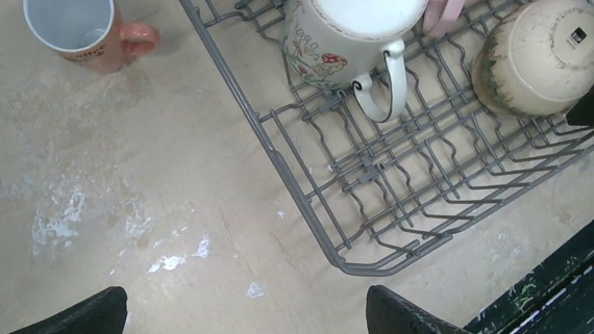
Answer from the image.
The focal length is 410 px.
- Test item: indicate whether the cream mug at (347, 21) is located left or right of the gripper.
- Right, no doubt.
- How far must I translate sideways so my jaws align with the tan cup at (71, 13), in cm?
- 16.6cm to the left, roughly.
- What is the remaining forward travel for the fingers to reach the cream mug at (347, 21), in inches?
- That'd be 9.2in.
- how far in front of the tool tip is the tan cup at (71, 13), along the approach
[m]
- 0.305m.
